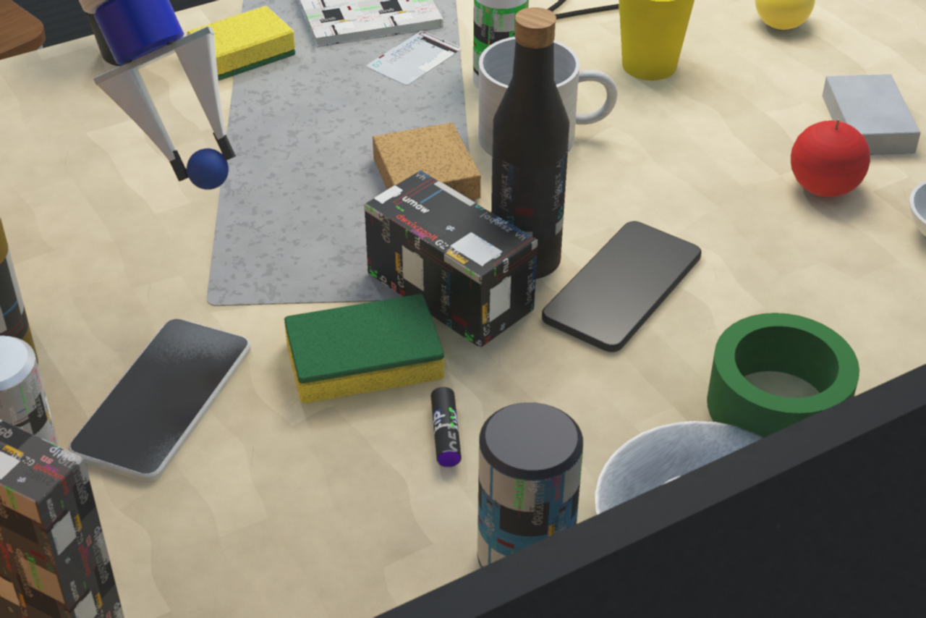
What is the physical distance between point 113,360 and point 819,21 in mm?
817

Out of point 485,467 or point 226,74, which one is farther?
point 226,74

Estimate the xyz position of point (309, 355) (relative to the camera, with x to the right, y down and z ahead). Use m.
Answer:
(-0.116, 0.035, 1.112)

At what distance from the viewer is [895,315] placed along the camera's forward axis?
119.0cm

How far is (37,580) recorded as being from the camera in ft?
2.840

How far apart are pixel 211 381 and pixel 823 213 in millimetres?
552

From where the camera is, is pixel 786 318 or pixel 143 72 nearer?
pixel 786 318

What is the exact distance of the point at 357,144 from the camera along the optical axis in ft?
4.458

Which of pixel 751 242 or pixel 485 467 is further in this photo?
pixel 751 242

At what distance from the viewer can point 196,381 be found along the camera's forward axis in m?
1.119

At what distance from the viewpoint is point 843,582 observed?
0.741 meters

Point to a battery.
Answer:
(445, 427)

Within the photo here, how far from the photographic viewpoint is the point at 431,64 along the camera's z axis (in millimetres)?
1457

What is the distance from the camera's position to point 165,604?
976mm

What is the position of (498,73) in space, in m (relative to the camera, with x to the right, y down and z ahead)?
(0.033, -0.218, 1.362)

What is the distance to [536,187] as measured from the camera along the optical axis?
3.791 feet

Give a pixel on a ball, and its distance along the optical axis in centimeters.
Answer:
[207, 168], 111.5 centimeters

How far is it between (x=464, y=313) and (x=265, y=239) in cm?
21.0

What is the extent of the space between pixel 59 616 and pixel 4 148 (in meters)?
0.605
